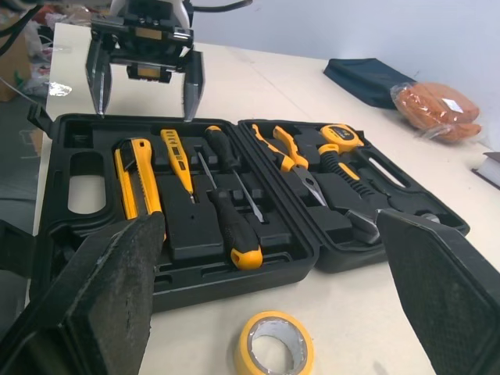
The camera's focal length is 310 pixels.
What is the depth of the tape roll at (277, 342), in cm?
20.5
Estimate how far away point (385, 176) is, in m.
0.377
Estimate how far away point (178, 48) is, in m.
0.275
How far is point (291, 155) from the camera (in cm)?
37.1
